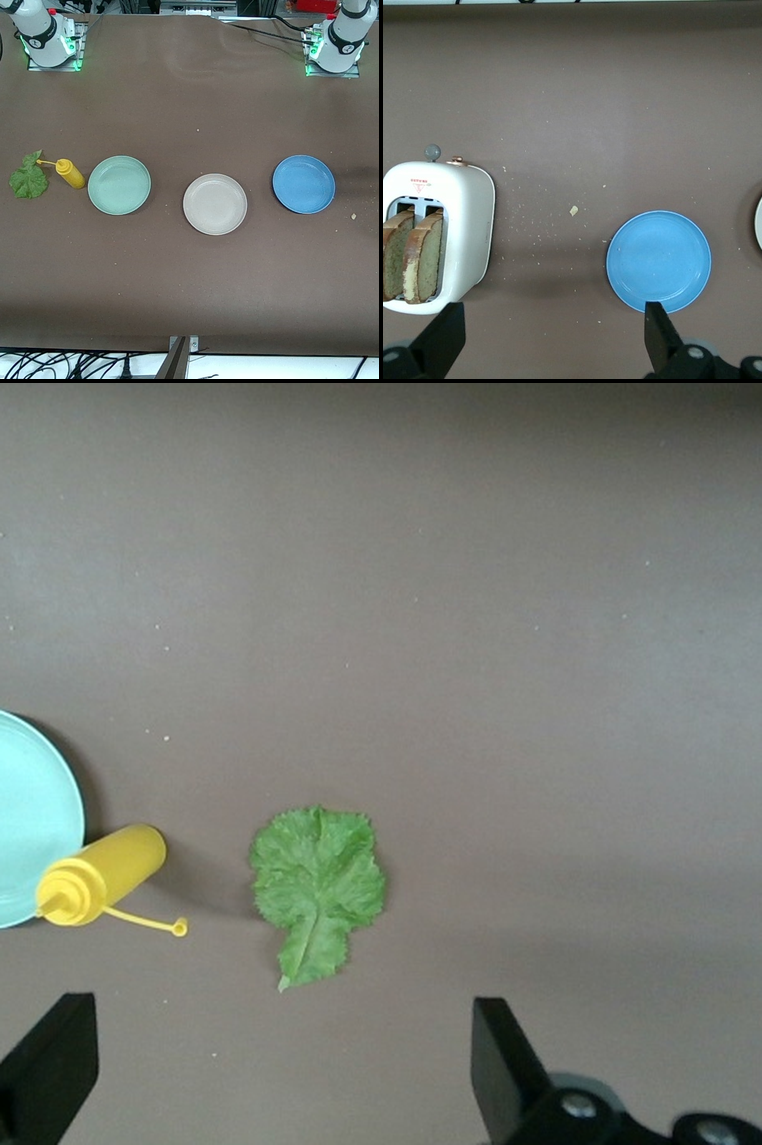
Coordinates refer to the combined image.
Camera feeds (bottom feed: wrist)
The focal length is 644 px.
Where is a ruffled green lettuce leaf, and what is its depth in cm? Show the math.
Location: (317, 883)
Edge pixels: (299, 809), (340, 968)
Size in pixels = √((340 − 299)² + (968 − 809)²) = 164 px
True size ≈ 14.6 cm
Distance from the camera = focal length × true size / size in pixels = 644 × 14.6 / 164 = 57.3 cm
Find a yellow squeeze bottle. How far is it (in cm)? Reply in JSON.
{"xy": [102, 873], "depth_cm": 44.4}
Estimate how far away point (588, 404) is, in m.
0.512
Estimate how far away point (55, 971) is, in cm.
59.1
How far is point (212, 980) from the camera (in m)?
0.584
